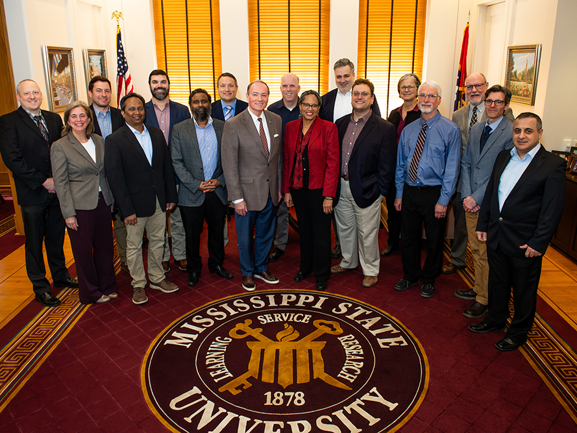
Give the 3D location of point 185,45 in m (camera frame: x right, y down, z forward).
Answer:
(-1.86, -3.10, 7.82)

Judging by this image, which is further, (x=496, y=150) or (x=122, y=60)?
(x=122, y=60)

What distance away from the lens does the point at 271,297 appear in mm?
4445

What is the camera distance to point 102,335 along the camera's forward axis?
380cm

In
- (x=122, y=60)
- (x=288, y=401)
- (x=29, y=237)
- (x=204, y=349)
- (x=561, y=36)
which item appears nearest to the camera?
(x=288, y=401)

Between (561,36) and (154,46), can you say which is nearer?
(561,36)

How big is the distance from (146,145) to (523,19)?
18.3ft

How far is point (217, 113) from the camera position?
537 centimetres

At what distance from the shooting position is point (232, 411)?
9.49 feet

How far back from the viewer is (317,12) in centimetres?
761

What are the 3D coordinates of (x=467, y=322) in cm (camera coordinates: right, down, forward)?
(165, 98, 398)

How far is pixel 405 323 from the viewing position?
13.0 ft

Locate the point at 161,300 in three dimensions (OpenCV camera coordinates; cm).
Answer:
(-130, 86, 441)

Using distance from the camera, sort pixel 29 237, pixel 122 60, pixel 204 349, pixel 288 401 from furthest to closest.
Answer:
pixel 122 60
pixel 29 237
pixel 204 349
pixel 288 401

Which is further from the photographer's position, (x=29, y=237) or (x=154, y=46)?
(x=154, y=46)

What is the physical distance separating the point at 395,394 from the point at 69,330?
2.88 meters

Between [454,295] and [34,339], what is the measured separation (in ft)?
13.2

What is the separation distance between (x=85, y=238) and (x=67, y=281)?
34.9 inches

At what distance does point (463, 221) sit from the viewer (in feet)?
16.1

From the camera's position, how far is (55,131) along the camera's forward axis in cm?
443

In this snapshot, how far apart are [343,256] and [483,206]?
1.78 m

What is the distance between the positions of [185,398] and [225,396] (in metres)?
0.28

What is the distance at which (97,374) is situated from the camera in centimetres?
329
